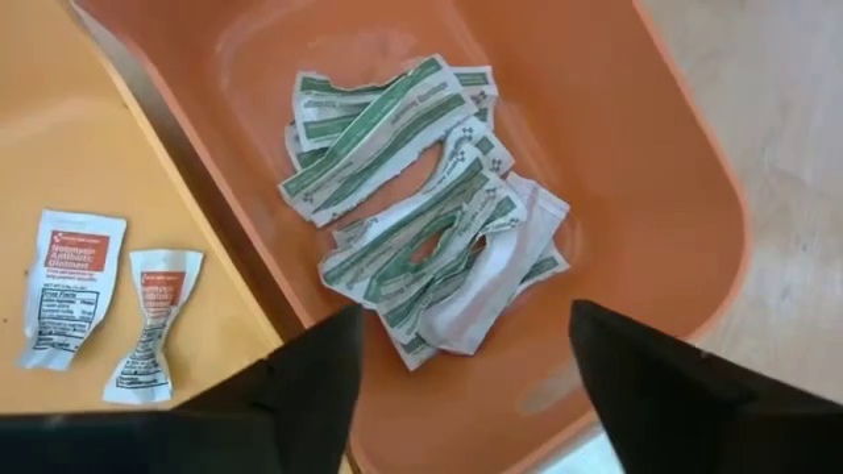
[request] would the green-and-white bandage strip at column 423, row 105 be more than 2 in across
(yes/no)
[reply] No.
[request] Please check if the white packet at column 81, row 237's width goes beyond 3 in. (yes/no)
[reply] No.
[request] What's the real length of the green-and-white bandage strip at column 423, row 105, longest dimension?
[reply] 3 in.
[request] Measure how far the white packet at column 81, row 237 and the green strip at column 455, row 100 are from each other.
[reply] 6 in.
